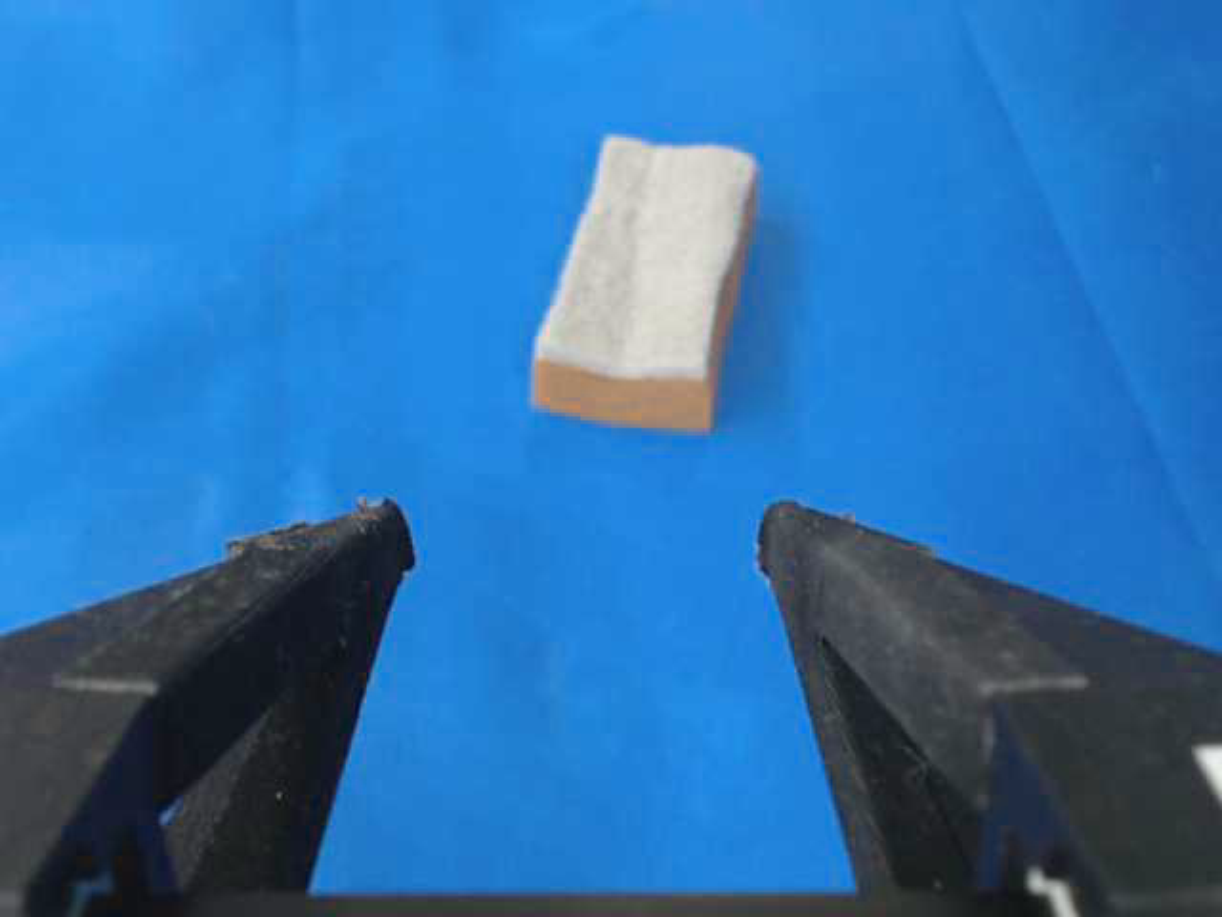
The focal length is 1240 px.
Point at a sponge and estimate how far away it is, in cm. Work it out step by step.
Location: (631, 342)
Edges: (566, 265), (736, 299)
Span in pixels = sqrt((736 - 566)^2 + (299 - 265)^2) = 173 px
Real span: about 5.8 cm
Distance from the camera = focal length * real span / span in pixels = 1240 * 5.8 / 173 = 41.6 cm
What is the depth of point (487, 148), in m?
0.493
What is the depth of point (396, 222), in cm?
47.1
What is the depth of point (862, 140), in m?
0.479
